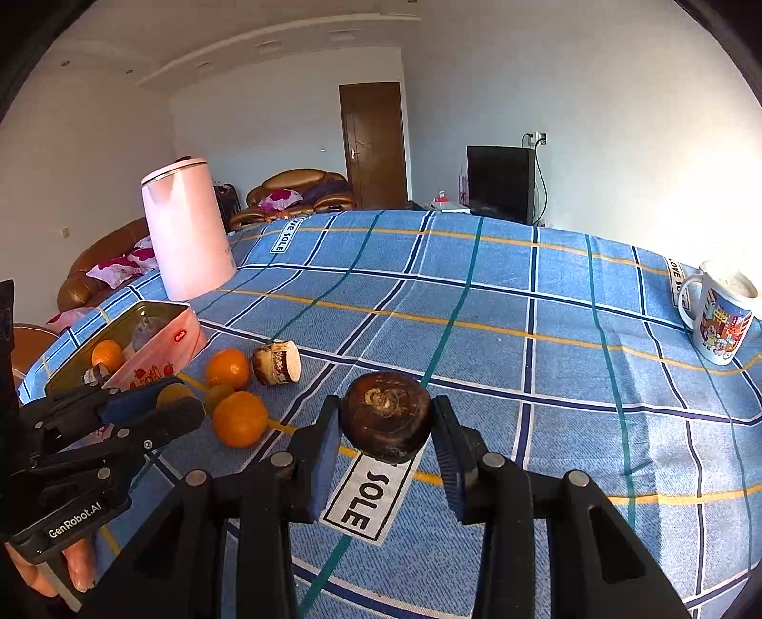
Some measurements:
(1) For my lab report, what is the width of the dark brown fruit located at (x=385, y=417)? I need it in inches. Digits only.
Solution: 1.4
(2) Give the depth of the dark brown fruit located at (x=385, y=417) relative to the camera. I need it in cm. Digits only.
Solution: 10.5
